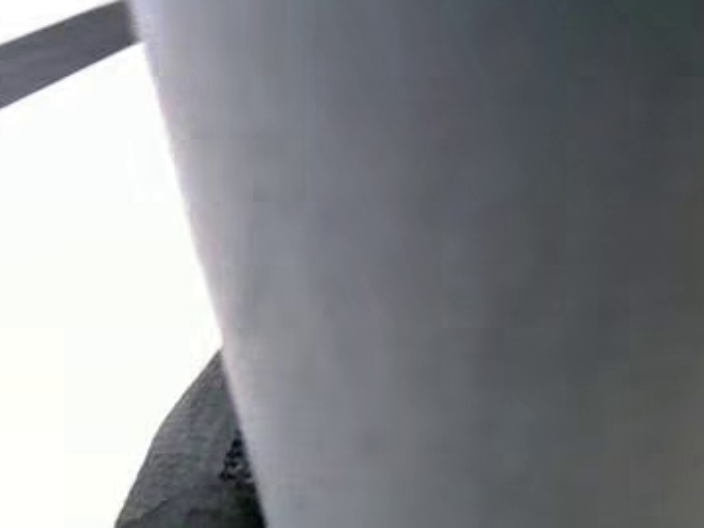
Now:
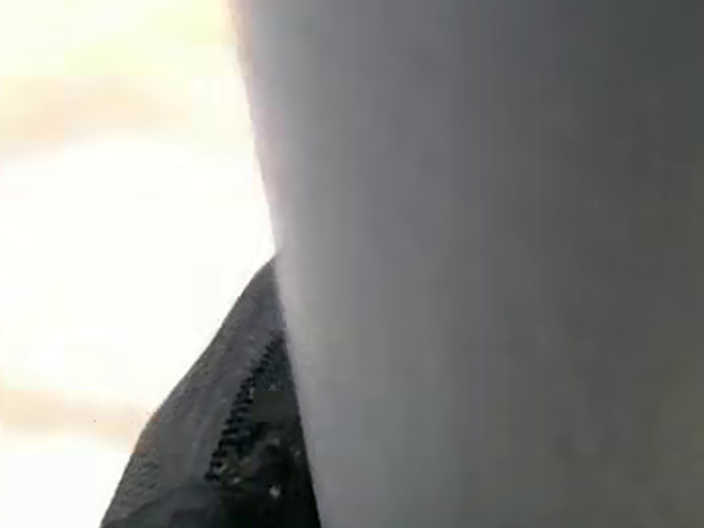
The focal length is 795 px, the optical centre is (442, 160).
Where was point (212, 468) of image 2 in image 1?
on the gripper
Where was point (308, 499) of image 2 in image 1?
out of view
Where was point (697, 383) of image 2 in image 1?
out of view
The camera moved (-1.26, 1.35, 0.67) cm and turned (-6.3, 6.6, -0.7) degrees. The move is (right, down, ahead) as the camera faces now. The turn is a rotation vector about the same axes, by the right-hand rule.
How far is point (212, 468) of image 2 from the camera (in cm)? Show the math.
In image 1: it moves with the camera, so can't triangulate
Depth ≈ 5.8 cm
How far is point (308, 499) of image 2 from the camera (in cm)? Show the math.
In image 1: out of view, so can't triangulate
Depth ≈ 6.0 cm
